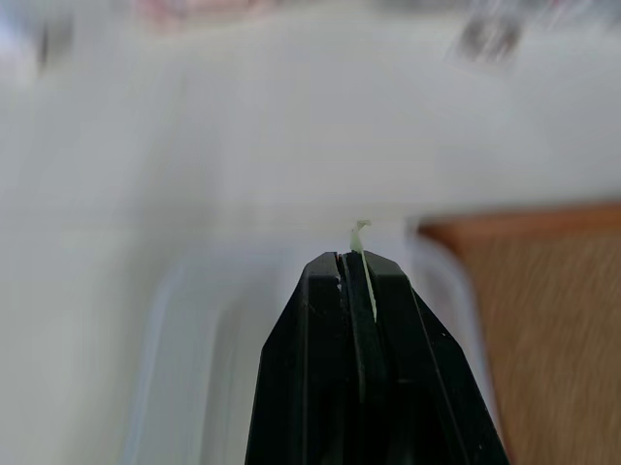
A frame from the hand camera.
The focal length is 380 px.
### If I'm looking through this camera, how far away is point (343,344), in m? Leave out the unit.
0.063

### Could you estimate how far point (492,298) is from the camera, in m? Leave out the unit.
0.208

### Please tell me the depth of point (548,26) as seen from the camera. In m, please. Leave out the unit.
0.314

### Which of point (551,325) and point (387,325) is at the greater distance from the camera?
point (551,325)

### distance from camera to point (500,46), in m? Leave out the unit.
0.311

